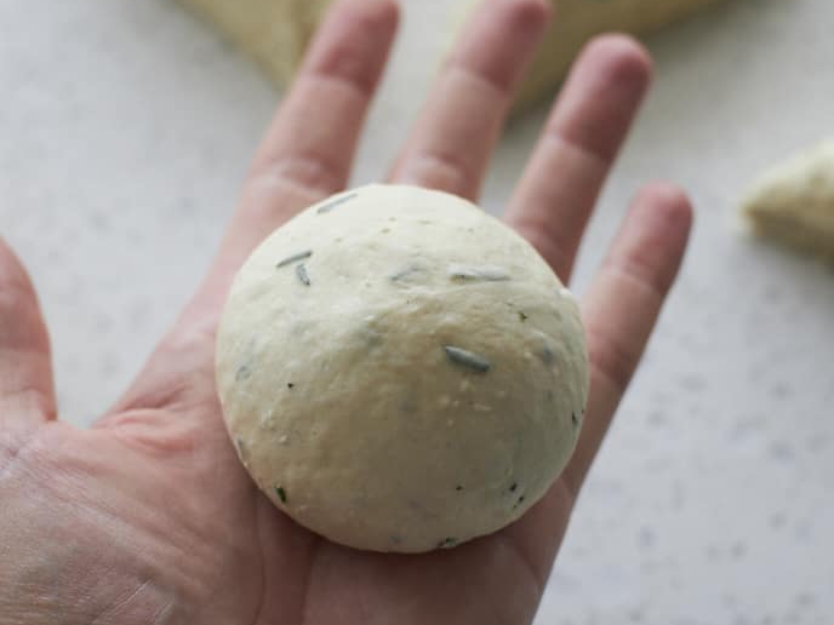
Looking at the picture, what's the actual width of the dough piece at 401,370 (cm)? Format: JSON
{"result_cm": 6.9}

Depth to the dough piece at 401,370, please. Give it in cm. Format: JSON
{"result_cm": 35.5}

